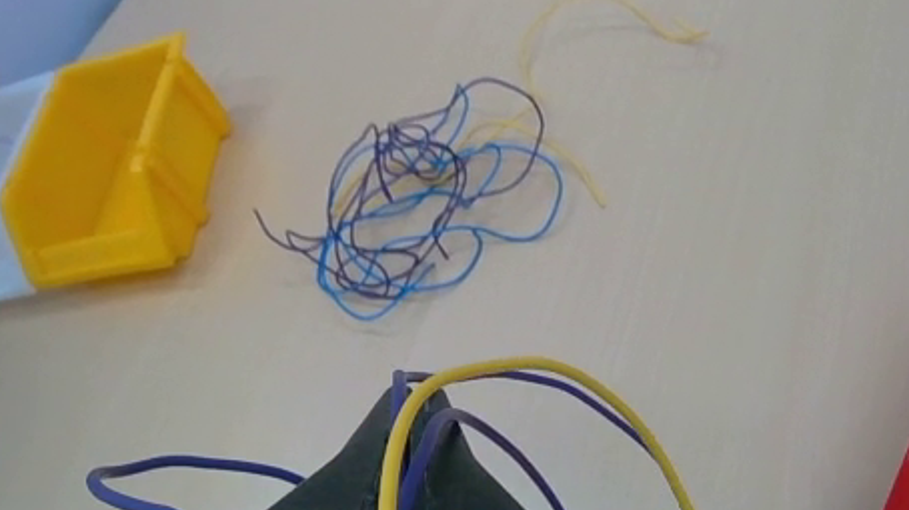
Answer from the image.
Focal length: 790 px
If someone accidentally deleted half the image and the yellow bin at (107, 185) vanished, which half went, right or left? left
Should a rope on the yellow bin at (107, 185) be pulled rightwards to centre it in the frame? yes
